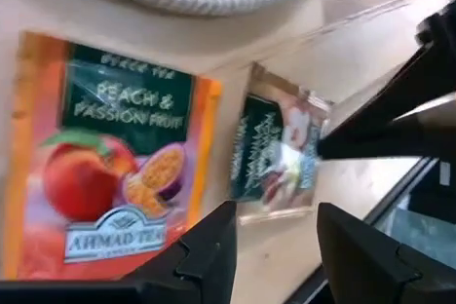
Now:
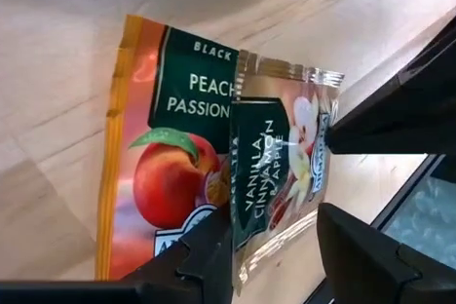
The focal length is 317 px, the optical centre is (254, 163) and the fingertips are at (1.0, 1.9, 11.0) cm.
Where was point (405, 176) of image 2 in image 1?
[382, 193]
